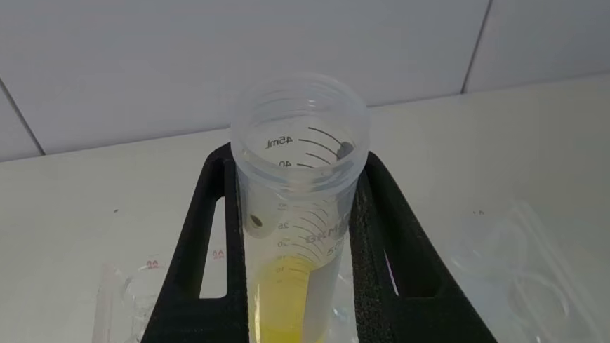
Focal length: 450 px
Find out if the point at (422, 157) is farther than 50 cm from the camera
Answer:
No
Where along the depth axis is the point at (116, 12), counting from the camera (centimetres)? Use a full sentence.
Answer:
The distance from the camera to the point at (116, 12) is 32.2 cm.
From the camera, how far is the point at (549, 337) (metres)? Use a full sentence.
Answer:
The estimated depth of the point at (549, 337) from the camera is 0.299 m.
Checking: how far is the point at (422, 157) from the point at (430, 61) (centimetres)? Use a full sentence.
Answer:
The distance separating the point at (422, 157) and the point at (430, 61) is roughly 9.0 cm.
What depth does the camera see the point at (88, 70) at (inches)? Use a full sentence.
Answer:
Measured from the camera, the point at (88, 70) is 13.8 in away.
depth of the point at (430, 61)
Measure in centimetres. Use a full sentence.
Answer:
Seen from the camera, the point at (430, 61) lies at a depth of 42.2 cm.
